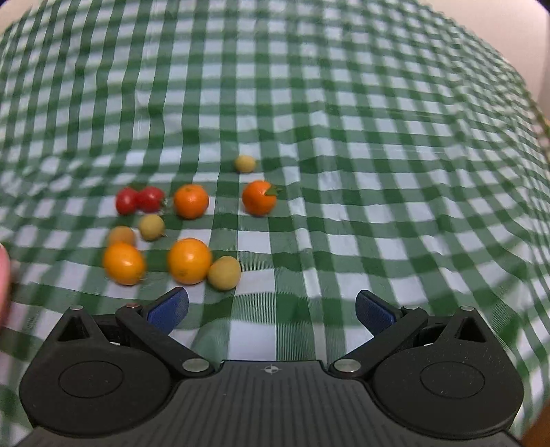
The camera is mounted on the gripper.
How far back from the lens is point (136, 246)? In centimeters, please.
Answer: 23.6 centimeters
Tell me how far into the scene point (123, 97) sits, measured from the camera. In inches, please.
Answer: 14.1 inches
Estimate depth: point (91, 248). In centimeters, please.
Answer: 22.6 centimeters
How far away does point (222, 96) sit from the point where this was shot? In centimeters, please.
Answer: 39.5 centimeters
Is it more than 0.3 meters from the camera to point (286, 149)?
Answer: yep
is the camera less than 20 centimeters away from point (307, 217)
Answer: nope
